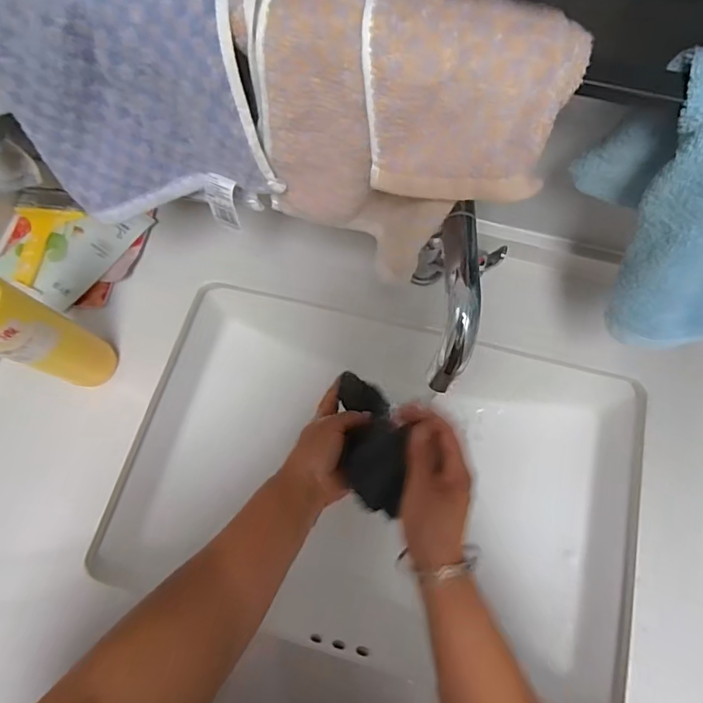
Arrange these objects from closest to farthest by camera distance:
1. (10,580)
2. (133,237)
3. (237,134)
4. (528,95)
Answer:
(528,95) → (237,134) → (10,580) → (133,237)

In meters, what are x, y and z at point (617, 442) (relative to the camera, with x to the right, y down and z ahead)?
(0.303, 0.102, 0.559)

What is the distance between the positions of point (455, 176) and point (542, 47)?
72 mm

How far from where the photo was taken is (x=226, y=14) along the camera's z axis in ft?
0.83

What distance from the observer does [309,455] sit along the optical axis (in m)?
0.47

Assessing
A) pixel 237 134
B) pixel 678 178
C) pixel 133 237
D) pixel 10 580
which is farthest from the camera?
pixel 133 237

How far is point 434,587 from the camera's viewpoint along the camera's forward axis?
37.7cm

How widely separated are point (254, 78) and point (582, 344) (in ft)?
1.50

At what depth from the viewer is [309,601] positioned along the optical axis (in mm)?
554

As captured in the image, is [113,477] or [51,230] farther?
[51,230]

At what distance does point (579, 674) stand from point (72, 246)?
731 millimetres

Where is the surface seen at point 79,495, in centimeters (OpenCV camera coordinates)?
(-28.1, 14.7, 52.2)

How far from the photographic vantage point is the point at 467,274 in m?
0.32

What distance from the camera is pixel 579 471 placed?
0.59m

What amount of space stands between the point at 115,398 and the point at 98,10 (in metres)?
0.38

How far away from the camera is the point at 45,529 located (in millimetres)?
519

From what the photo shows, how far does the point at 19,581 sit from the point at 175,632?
0.915ft

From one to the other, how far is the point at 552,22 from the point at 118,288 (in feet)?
1.70

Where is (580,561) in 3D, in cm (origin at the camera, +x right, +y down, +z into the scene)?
(25.8, 23.3, 56.1)

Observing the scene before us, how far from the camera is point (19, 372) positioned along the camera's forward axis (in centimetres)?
54.9

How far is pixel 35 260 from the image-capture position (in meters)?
0.58

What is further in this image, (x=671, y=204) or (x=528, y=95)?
(x=671, y=204)

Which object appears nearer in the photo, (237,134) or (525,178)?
(525,178)
